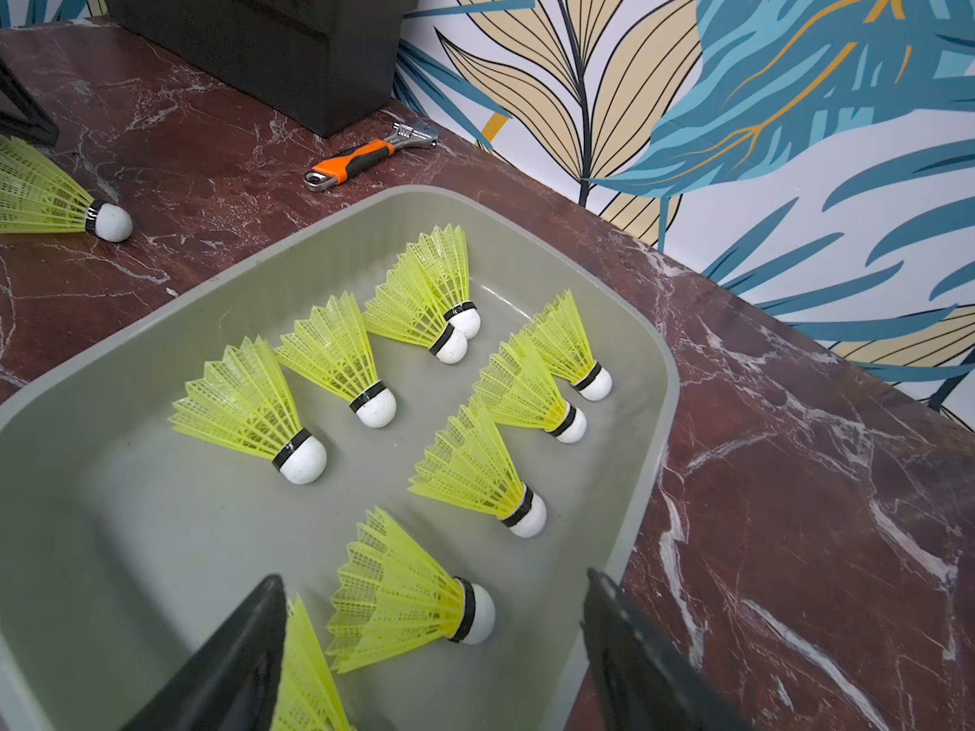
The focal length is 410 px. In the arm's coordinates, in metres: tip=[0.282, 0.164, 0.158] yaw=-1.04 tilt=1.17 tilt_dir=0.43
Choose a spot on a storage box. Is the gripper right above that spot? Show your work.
Storage box: pixel (142, 538)
Going straight down, the gripper lands at: (379, 654)
Error right in the image ≈ -0.121 m
Error up in the image ≈ 0.047 m
Image right, in the arm's axes = (cos(yaw), sin(yaw)) = (cos(-1.04), sin(-1.04)) = (0.506, -0.862)
Image up, in the arm's axes = (-sin(yaw), cos(yaw)) = (0.862, 0.506)
Move = error right * image right + error up * image up = -0.121 * (0.506, -0.862) + 0.047 * (0.862, 0.506) = (-0.021, 0.128) m
Target = tip + move = (0.282, 0.164) + (-0.021, 0.128) = (0.261, 0.292) m
Length of the move = sqrt((-0.021)^2 + 0.128^2) = 0.130 m
Lined up (within 0.02 m)? 0.130 >= 0.02, so no
